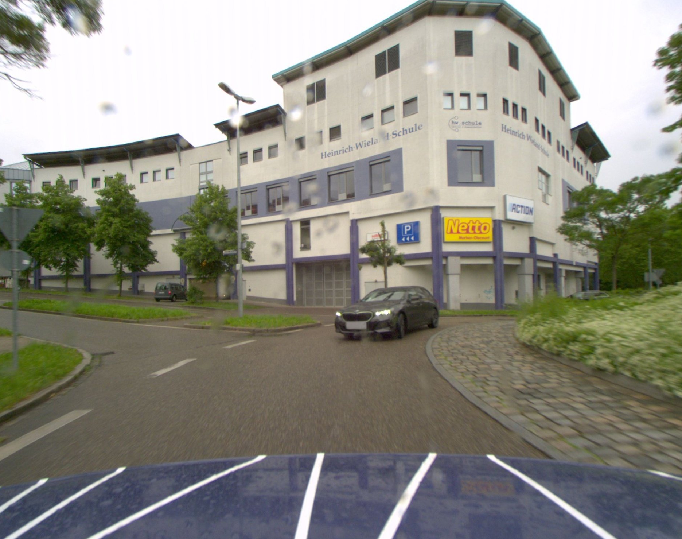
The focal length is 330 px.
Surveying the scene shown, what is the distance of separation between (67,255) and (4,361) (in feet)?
111

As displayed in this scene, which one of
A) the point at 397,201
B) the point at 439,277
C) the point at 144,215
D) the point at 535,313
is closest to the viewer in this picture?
the point at 535,313

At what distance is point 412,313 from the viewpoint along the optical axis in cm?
1013

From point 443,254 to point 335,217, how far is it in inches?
410

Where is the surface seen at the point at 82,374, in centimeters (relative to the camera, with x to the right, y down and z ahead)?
(-528, 214, 637)

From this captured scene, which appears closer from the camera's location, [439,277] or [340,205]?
[439,277]

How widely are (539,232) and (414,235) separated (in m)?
11.9

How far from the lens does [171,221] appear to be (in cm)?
3827

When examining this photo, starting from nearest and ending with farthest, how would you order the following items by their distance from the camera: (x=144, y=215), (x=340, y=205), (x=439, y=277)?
(x=439, y=277) → (x=340, y=205) → (x=144, y=215)

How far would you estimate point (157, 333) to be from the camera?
12.3 m

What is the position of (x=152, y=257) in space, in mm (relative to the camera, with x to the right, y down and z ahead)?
(-19805, -1208, 33751)

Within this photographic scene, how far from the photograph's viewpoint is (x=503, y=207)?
26.4 meters

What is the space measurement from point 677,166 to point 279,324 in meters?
13.3

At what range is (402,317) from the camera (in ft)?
30.9

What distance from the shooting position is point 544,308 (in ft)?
23.3

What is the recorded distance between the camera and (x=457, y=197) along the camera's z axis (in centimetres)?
2574

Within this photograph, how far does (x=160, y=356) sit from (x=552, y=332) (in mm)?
8746

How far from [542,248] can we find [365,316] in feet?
90.5

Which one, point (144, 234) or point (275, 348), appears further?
point (144, 234)

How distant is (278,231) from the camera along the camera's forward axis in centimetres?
3362

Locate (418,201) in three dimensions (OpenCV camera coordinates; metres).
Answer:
(5.86, -5.15, 26.21)

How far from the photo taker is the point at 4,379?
506 centimetres
